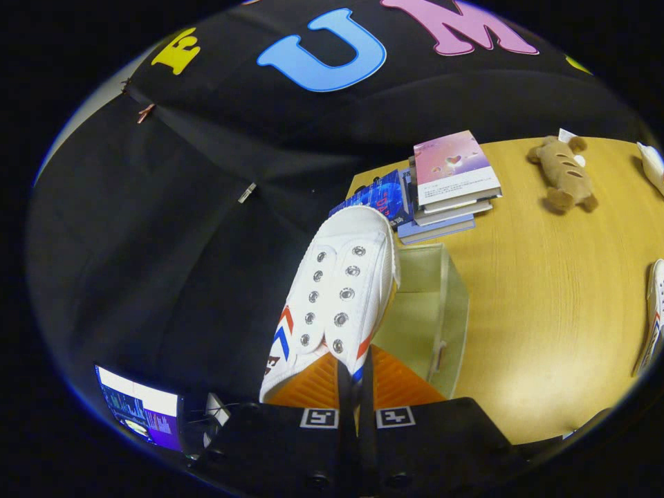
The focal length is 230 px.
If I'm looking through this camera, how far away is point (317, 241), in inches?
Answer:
7.0 in
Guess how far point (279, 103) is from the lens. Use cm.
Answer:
58.7 cm
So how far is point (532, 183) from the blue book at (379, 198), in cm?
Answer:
37.5 cm
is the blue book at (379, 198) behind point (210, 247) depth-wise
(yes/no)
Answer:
No
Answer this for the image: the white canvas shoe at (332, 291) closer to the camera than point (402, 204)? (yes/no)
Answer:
Yes
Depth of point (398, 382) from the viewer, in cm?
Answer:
8.8 cm
